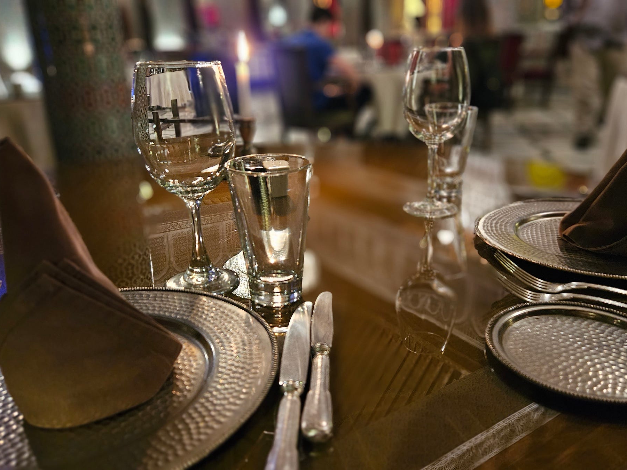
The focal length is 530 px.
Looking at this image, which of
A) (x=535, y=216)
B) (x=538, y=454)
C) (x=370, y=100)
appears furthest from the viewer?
(x=370, y=100)

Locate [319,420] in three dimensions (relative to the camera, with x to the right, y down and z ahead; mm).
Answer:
(4, 137, 393)

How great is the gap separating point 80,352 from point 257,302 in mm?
227

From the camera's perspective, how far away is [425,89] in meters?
0.92

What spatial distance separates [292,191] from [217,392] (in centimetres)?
21

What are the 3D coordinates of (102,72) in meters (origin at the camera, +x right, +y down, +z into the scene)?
(-0.61, -0.47, 1.59)

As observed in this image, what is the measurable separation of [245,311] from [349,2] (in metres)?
9.92

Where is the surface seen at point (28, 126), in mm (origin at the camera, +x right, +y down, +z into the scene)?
(-1380, -528, 2656)

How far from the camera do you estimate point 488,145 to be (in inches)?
182

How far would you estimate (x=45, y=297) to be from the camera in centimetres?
38

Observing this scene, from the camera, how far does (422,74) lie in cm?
91

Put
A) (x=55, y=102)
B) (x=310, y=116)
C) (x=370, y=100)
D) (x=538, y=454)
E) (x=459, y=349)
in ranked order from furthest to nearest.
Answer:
(x=370, y=100)
(x=310, y=116)
(x=55, y=102)
(x=459, y=349)
(x=538, y=454)

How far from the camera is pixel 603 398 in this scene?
40 centimetres

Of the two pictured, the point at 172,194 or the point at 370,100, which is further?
the point at 370,100

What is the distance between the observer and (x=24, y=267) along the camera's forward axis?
39cm

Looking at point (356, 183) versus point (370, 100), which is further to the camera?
point (370, 100)

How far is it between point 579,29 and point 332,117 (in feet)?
8.78

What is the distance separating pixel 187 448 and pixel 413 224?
1.94ft

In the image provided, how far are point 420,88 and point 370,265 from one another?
355mm

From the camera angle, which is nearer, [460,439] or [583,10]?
[460,439]

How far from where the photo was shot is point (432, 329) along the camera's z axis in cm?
56

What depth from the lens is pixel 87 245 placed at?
814 mm

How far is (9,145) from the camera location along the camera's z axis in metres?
0.40
